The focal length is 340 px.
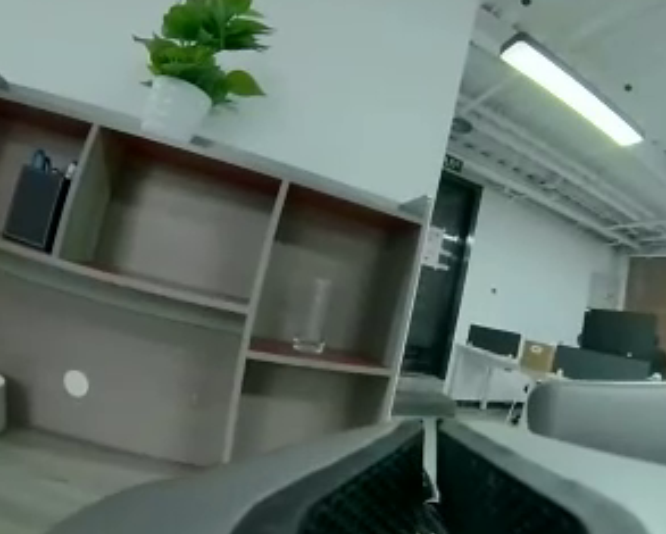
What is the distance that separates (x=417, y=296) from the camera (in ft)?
12.15

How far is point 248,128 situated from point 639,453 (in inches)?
28.29

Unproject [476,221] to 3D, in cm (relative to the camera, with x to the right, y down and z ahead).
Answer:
(164.5, -53.6, 371.0)

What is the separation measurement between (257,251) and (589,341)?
2.56 meters

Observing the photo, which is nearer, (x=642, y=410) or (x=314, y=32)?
(x=642, y=410)

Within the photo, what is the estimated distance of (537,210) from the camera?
3.84m

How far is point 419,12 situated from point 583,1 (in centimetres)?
142.3

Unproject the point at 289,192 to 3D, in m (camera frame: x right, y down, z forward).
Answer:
(-0.076, -0.127, 0.589)

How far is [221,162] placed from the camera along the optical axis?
0.53 meters

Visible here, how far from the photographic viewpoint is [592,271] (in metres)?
3.99

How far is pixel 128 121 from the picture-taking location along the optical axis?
1.933ft

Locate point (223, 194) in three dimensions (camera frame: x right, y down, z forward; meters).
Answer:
(-0.204, -0.132, 0.641)

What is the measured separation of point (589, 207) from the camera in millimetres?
3547

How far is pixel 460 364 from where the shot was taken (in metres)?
3.62

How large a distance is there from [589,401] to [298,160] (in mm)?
668

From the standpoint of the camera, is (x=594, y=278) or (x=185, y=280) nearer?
(x=185, y=280)

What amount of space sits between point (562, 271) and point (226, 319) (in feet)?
15.07

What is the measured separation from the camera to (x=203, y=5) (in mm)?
464

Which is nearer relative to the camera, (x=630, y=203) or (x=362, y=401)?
(x=362, y=401)

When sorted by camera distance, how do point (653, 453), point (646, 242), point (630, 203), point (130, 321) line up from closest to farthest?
point (653, 453) → point (130, 321) → point (630, 203) → point (646, 242)

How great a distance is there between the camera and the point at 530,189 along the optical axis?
349.4 cm

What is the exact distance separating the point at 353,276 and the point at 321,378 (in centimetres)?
21.4

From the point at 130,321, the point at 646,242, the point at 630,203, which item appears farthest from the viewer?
the point at 646,242
